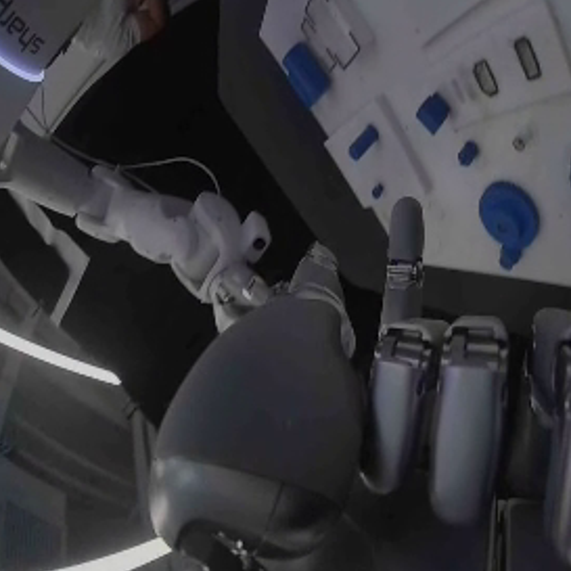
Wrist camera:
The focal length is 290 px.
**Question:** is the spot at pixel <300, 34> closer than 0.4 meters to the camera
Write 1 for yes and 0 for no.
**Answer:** 1

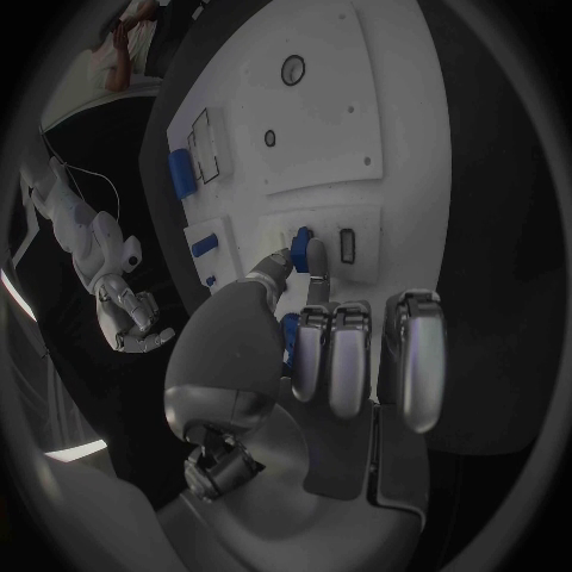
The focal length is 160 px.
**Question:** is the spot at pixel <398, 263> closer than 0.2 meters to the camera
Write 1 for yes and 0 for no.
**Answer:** 1

